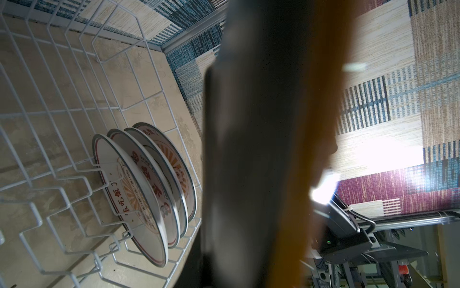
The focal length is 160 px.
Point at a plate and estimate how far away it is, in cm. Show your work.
Location: (160, 191)
Endpoints: (121, 130), (179, 235)
Size in pixels = sqrt((179 - 121)**2 + (235 - 130)**2) = 120 px
Actual size ~ 15.2 cm
Distance from the camera = focal length * actual size / size in pixels = 160 * 15.2 / 120 = 20.3 cm
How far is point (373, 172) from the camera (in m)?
0.673
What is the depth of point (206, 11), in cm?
59.1
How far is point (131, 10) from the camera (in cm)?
42.1
